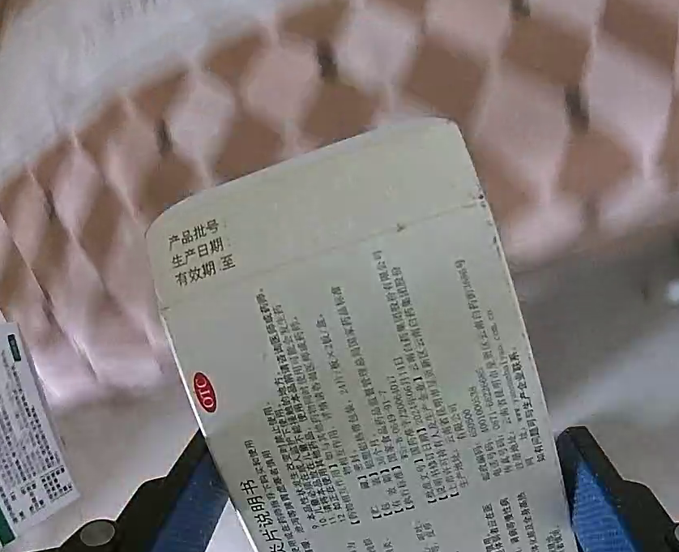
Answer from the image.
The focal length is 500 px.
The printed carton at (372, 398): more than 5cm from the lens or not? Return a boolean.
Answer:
true
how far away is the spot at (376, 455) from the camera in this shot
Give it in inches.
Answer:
4.4in
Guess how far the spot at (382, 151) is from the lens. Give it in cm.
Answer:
11.2cm
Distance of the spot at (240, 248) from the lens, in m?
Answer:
0.115m
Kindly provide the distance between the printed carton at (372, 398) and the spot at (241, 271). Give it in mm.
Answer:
42mm
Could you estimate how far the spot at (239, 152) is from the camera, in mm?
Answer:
283mm
